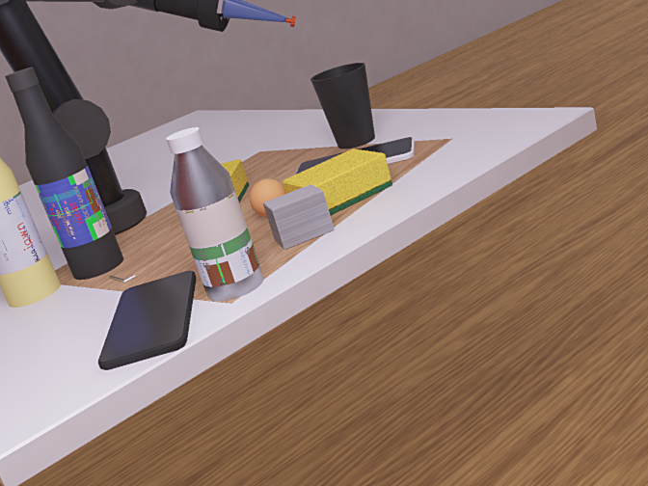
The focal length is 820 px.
Which lies at the greater depth: the phone seen at [149, 321] or the spot at pixel [469, 246]?
=> The spot at pixel [469, 246].
Which lies at the greater depth: the spot at pixel [591, 313] or the ball seen at [264, 194]?
=> The spot at pixel [591, 313].
Which lies at the greater depth: the spot at pixel [164, 10] or the bottle seen at [64, 183]?
=> The spot at pixel [164, 10].
Which lies at the greater depth: the block seen at [298, 216] or the spot at pixel [624, 184]?
=> The spot at pixel [624, 184].
Which lies at the greater depth: the spot at pixel [308, 121] or the spot at pixel [25, 264]?
=> The spot at pixel [308, 121].
